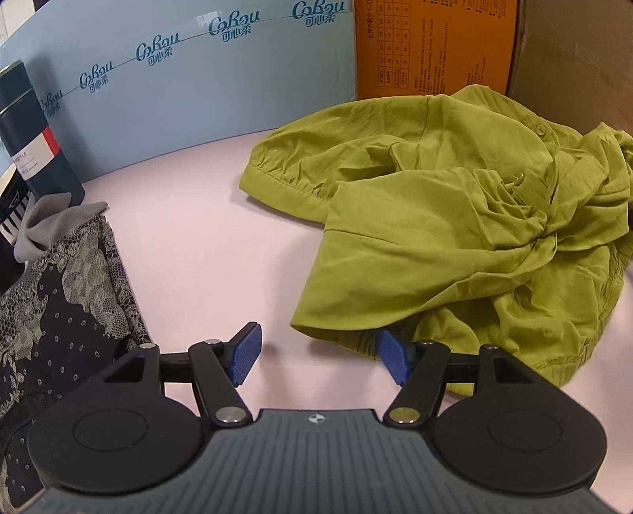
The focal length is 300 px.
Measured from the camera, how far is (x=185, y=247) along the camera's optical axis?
0.228m

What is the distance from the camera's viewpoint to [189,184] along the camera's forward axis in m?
0.282

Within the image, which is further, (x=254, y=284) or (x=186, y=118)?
(x=186, y=118)

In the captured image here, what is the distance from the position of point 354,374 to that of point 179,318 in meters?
0.124

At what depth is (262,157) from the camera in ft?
0.814

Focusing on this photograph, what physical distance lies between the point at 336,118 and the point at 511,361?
0.803 feet

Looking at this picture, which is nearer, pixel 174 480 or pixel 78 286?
pixel 174 480

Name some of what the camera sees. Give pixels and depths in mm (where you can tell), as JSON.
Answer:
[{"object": "grey cloth", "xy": [55, 218]}, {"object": "pink tabletop", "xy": [197, 245], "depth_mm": 228}, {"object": "black lacy cloth", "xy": [59, 300]}, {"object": "long light blue box", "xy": [178, 87], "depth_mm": 263}, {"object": "dark blue can", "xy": [35, 146]}, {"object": "crumpled yellow-green shirt", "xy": [454, 221]}]

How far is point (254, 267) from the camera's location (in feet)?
0.698

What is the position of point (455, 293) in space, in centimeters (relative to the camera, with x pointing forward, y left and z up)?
(14.6, -7.2, -1.7)

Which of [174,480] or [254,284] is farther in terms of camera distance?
[254,284]

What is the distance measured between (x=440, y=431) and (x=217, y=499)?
4.7cm

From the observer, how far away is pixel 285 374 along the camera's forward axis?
0.165 meters

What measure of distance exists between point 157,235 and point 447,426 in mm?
263

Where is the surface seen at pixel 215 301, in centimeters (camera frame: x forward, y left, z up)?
(19.7, 7.3, -2.7)

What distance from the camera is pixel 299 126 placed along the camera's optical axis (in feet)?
0.831

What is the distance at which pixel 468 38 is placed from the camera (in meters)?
0.243

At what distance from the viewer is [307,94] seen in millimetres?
306
